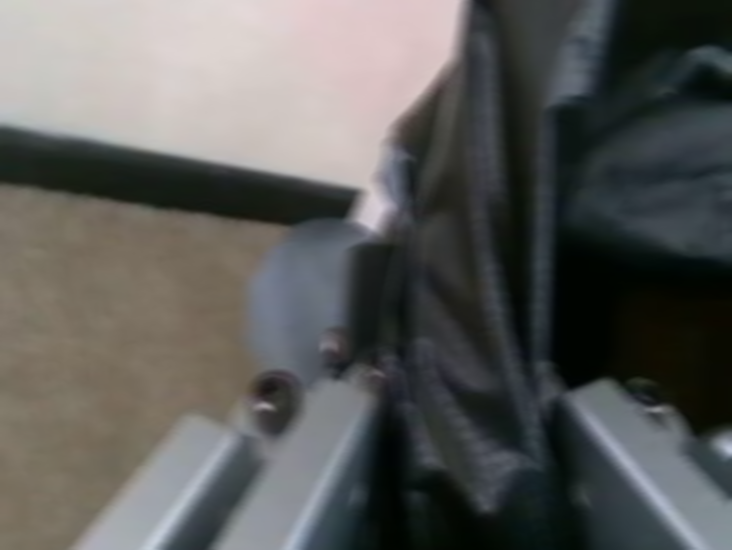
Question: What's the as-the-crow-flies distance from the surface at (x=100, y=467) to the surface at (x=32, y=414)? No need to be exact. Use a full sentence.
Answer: The distance of the surface at (x=100, y=467) from the surface at (x=32, y=414) is about 57 mm.

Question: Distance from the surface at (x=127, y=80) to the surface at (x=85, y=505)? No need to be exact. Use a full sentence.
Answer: A string stretched from the surface at (x=85, y=505) to the surface at (x=127, y=80) would measure 239 mm.

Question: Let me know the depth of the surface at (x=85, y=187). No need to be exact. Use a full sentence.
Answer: In camera coordinates, the surface at (x=85, y=187) has a depth of 475 mm.

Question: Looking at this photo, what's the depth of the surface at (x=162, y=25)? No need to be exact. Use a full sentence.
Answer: Along the camera's viewing axis, the surface at (x=162, y=25) is 392 mm out.

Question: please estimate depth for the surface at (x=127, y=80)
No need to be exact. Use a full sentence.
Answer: The surface at (x=127, y=80) appears at a camera distance of 418 mm.

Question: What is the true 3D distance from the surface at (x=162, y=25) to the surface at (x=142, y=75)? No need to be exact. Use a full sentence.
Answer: Measured in 3D, the distance from the surface at (x=162, y=25) to the surface at (x=142, y=75) is 41 mm.

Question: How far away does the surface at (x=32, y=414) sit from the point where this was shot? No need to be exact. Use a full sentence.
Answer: The surface at (x=32, y=414) has a depth from the camera of 402 mm.

